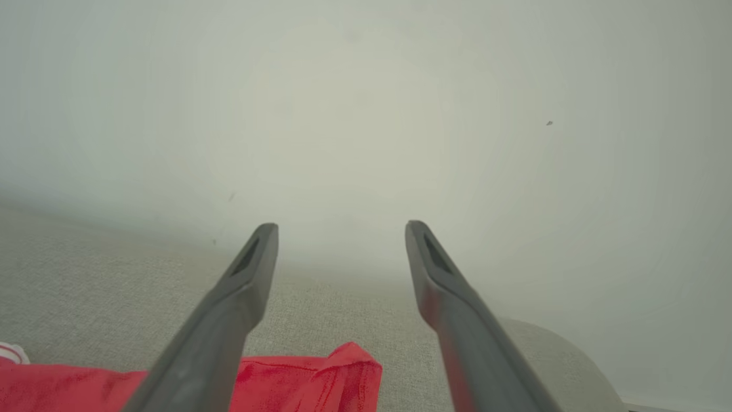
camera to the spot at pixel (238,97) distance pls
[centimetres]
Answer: The depth is 40.5 centimetres.
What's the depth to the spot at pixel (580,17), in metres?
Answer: 0.352 metres, roughly.
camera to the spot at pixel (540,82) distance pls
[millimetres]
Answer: It's 382 millimetres away.
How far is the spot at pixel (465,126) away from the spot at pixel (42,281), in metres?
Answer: 0.492 metres
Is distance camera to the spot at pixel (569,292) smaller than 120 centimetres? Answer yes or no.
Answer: yes
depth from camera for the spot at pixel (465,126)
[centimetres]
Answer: Maybe 40.8 centimetres.
